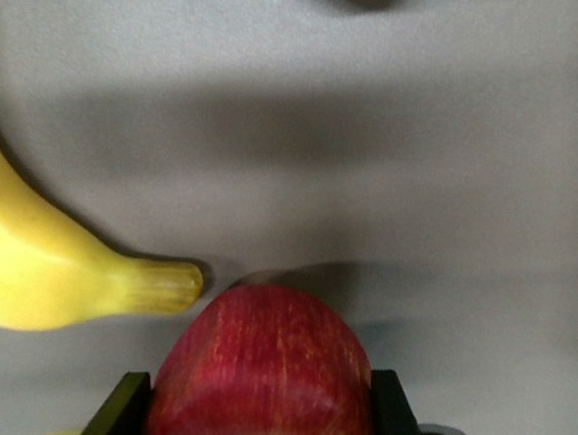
Could you estimate how far the point at (77, 24) is from the camera in centimeters? Roughly 15.0 cm
The point at (541, 87) — depth in centimeters? Roughly 16.0 cm
How much distance lies between the point at (77, 24) and the point at (16, 184), point to point in centimeters? Roughly 5.1 cm
Compute the depth of the point at (16, 184) in camera coordinates. Use centimeters. Roughly 15.4 cm
How far is the point at (237, 430) from me, looking through this camera in centimeters? Roughly 12.8 cm
distance camera the point at (247, 278)
Use centimeters. Roughly 18.1 cm
